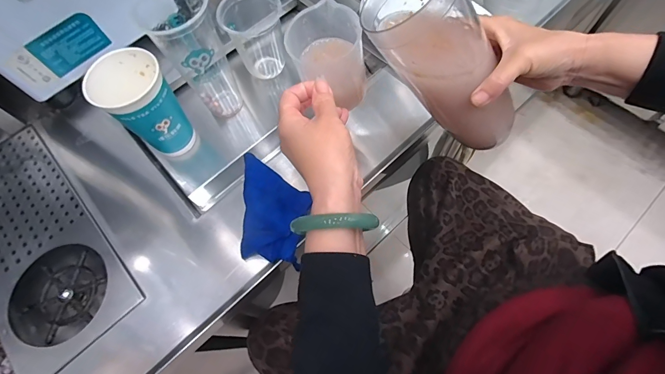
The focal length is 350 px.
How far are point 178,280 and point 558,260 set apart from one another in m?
0.805

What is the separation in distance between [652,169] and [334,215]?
145.0 centimetres

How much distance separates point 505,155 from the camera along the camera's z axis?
1219 millimetres

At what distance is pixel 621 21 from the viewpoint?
922 mm

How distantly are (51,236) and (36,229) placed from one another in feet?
0.076

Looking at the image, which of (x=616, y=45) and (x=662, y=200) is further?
(x=662, y=200)

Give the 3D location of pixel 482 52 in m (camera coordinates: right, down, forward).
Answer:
(0.145, -0.130, 0.336)

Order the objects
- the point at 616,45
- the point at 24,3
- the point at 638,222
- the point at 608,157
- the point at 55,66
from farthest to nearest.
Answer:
the point at 608,157, the point at 638,222, the point at 55,66, the point at 24,3, the point at 616,45

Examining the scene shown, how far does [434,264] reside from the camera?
528 millimetres

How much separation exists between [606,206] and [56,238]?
1421mm

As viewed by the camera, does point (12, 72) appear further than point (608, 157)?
No

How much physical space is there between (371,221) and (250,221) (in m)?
0.187

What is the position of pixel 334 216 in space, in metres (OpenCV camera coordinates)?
(0.002, 0.022, 0.257)

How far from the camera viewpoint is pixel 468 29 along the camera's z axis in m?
0.341

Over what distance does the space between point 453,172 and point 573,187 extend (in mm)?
833

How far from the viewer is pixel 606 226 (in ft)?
3.604

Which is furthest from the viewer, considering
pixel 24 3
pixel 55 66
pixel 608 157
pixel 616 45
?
pixel 608 157

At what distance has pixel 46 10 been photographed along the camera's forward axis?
427mm

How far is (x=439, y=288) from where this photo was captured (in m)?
0.480

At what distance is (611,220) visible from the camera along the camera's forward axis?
3.637 feet

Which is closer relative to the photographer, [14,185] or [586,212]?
[14,185]

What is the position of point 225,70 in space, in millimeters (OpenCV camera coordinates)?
(-158, -173, 514)

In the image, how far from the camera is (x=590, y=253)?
45.5 cm
